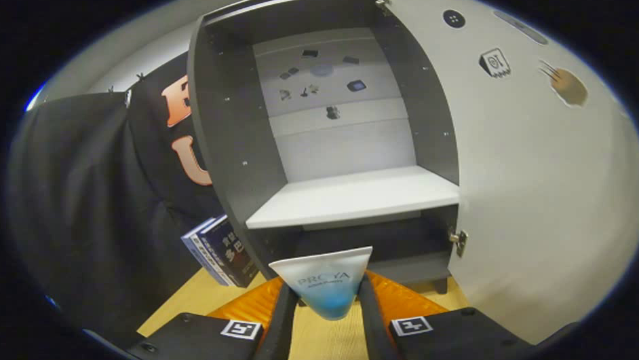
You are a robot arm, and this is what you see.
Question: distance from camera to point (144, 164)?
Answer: Point (144, 164) is at a depth of 35.0 in.

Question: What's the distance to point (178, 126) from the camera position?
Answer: The distance from the camera to point (178, 126) is 33.7 in.

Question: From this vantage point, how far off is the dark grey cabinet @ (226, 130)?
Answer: In camera coordinates, the dark grey cabinet @ (226, 130) has a depth of 15.1 in.

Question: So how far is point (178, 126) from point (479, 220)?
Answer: Point (178, 126) and point (479, 220) are 44.2 in apart.

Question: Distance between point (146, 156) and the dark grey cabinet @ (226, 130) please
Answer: The straight-line distance between point (146, 156) and the dark grey cabinet @ (226, 130) is 34.6 in.

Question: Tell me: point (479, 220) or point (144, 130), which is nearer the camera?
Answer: Looking at point (479, 220) and point (144, 130), the camera sits closer to point (479, 220).

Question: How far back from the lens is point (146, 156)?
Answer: The z-distance from the camera to point (146, 156) is 34.9 in.

